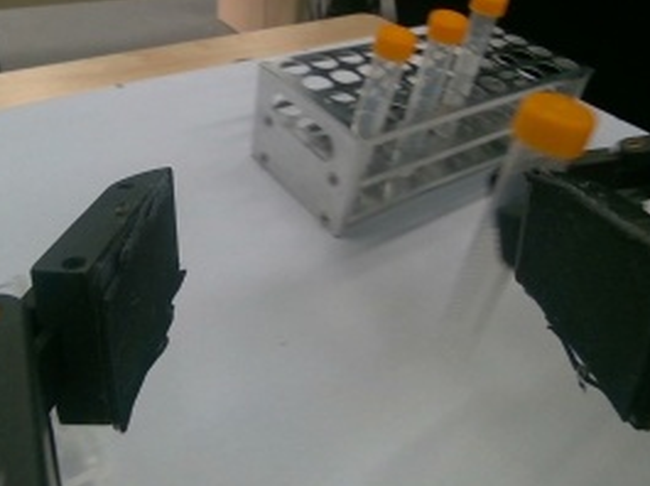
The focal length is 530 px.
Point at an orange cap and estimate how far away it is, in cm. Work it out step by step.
Pixel: (555, 121)
Opposite edges: (522, 107), (588, 140)
Size in the image = sqrt((588 - 522)**2 + (140 - 107)**2) = 74 px
Actual size ~ 1.9 cm
Depth = focal length * actual size / size in the image = 530 * 1.9 / 74 = 13.6 cm
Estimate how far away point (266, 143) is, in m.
0.37
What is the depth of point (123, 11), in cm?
230.2
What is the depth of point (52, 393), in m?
0.07
